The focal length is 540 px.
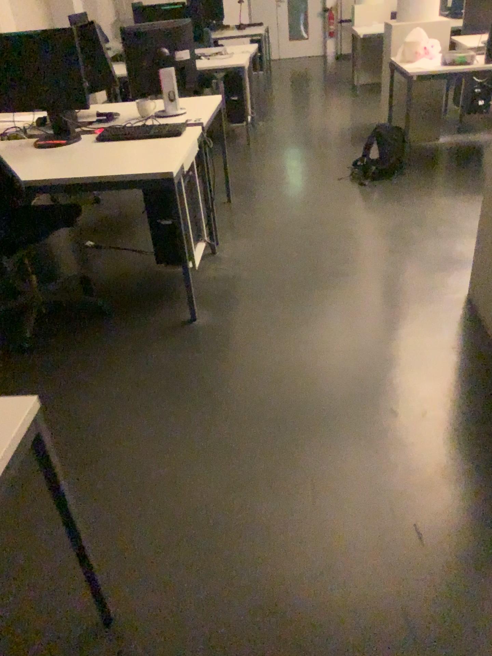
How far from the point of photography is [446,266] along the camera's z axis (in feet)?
9.44

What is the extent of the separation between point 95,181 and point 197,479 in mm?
1338

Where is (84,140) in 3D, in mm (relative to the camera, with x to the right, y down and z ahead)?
(-852, -957, 2867)

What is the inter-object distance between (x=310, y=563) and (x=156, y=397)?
931mm

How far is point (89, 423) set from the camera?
2055 mm

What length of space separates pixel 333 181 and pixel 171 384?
2.56 meters

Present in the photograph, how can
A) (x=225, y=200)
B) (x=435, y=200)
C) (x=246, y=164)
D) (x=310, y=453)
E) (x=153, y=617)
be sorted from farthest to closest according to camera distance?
(x=246, y=164), (x=225, y=200), (x=435, y=200), (x=310, y=453), (x=153, y=617)

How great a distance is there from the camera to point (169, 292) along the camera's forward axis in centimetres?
293

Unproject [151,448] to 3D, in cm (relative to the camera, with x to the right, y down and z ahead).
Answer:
(-33, 45, 191)

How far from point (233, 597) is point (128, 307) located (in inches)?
67.1

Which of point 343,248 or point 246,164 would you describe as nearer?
point 343,248

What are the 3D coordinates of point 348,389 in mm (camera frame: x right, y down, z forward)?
(404, 268, 2104)

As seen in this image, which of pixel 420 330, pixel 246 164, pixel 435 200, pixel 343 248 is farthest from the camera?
pixel 246 164

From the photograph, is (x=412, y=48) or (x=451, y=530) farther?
(x=412, y=48)

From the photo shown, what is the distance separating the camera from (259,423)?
1.98 metres

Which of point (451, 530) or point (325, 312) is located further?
point (325, 312)

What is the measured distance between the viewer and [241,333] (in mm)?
2508

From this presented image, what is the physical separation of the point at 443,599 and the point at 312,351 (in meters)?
1.14

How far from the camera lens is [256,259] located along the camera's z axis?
3158 millimetres

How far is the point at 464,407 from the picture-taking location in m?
1.95

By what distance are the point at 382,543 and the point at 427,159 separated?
3735mm

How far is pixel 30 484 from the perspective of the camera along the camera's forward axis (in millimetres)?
1755

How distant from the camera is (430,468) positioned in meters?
1.73
